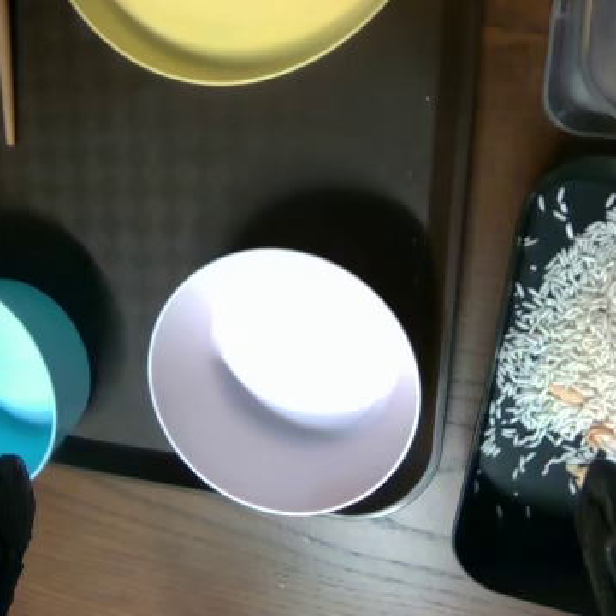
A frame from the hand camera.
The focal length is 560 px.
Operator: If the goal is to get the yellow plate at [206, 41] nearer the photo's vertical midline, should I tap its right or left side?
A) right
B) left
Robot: B
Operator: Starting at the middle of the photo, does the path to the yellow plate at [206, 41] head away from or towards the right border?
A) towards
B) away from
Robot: B
